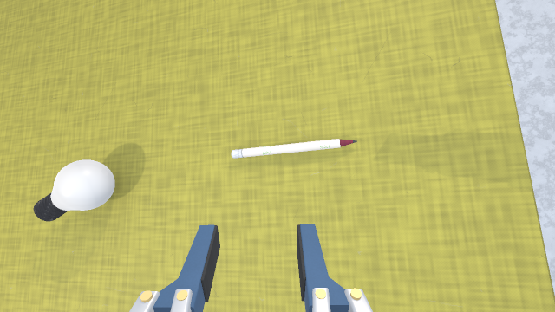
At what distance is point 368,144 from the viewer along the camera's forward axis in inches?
9.76

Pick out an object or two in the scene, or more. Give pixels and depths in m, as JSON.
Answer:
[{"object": "pen", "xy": [290, 147], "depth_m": 0.257}, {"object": "bulb", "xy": [76, 190], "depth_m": 0.265}]

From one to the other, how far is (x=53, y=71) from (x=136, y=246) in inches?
10.48

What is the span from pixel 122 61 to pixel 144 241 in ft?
0.71

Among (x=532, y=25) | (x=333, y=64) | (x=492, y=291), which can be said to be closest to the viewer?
(x=492, y=291)

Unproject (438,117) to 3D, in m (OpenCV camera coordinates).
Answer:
(0.137, -0.033, 0.237)

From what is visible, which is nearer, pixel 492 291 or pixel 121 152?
pixel 492 291

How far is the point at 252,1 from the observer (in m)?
0.30

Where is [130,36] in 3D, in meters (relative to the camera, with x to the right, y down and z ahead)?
(-0.181, -0.147, 0.342)

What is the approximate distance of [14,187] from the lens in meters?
0.35

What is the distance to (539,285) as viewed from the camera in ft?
0.66

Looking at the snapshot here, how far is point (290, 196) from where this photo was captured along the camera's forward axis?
25.9 centimetres

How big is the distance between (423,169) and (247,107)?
0.17 m

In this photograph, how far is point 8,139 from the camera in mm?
369

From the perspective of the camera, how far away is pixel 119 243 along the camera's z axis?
29.9 centimetres

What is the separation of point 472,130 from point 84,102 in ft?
1.38

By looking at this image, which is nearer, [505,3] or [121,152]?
[121,152]

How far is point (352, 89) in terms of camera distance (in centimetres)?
26.0
